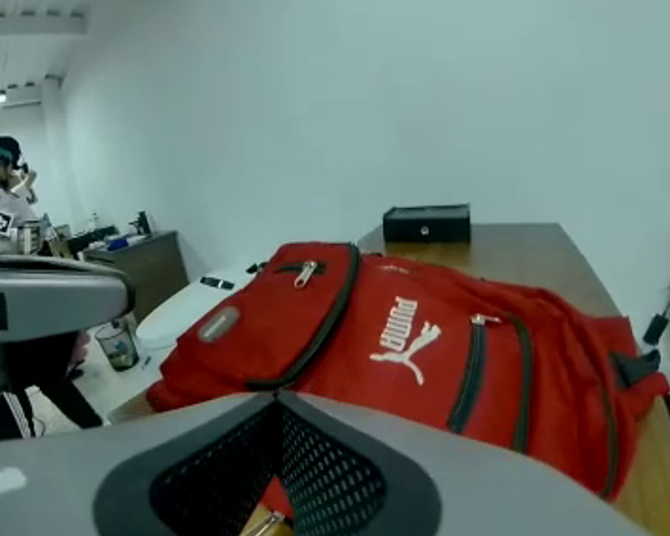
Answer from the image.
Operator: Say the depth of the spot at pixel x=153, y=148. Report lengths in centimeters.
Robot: 151.1
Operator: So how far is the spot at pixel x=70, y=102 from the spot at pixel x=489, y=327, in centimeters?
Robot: 382.7
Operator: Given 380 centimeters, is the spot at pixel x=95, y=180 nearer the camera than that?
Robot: Yes.
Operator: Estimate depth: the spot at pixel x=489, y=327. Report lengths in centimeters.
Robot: 27.5
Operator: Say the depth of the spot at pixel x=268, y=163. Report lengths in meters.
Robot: 1.170
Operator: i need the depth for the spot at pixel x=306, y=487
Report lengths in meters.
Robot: 0.082
